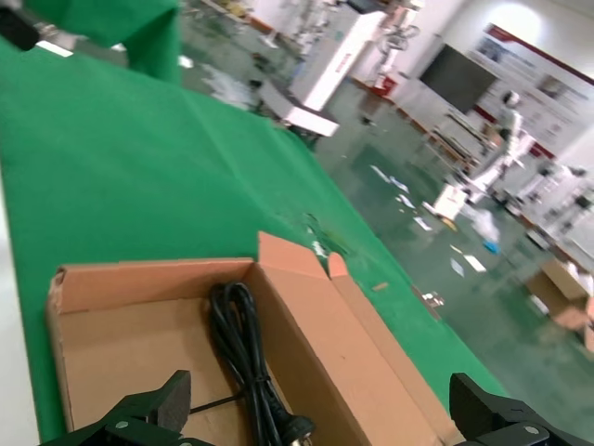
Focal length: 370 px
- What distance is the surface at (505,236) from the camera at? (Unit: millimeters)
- Maybe 4530 mm.
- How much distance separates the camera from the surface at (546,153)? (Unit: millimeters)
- 4978 mm.
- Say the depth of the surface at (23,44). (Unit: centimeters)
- I'd say 27.2 cm.
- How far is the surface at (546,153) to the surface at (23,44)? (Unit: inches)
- About 236.4 in, straight-line.
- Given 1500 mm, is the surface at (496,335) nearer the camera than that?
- No
